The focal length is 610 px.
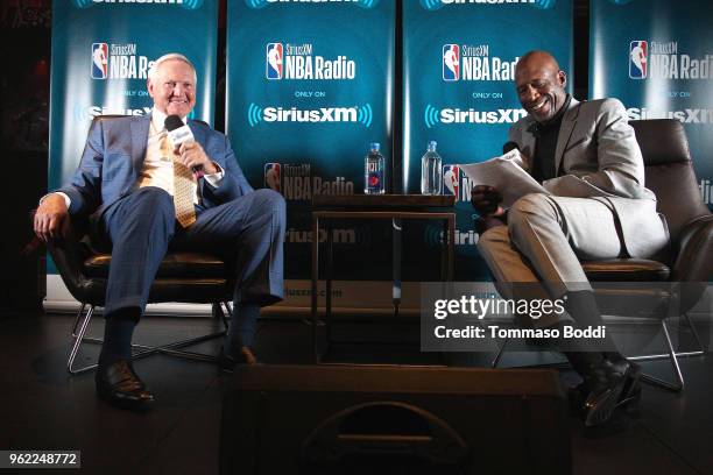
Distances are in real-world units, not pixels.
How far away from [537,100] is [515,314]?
901 mm

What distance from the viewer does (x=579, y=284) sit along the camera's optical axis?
175cm

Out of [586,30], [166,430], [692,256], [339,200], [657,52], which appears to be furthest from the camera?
[586,30]

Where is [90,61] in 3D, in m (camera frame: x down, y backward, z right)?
(-0.95, -3.26, -1.43)

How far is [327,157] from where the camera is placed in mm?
3232

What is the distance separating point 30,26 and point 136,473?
3.78 meters

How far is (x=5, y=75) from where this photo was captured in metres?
4.05

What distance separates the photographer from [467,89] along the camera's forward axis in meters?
3.18

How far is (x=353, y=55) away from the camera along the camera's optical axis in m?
3.21

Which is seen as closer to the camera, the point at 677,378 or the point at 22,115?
the point at 677,378

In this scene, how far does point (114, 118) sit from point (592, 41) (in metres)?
2.39

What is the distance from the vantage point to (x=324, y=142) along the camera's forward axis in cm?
322

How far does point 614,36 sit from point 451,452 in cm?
295

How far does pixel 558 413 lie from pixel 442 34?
8.86ft

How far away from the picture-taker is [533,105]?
2338mm

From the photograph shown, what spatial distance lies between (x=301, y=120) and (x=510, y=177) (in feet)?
4.87

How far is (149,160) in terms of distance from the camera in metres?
2.31

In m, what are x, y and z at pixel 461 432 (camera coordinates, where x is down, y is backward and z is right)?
(0.28, -0.86, 0.15)

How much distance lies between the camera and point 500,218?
225cm

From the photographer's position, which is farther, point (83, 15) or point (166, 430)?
point (83, 15)

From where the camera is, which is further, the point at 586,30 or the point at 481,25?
the point at 586,30

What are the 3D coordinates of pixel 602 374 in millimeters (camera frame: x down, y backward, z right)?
(365, -1617, 656)

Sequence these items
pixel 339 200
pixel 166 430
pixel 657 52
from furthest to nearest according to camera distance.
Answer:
pixel 657 52 > pixel 339 200 > pixel 166 430
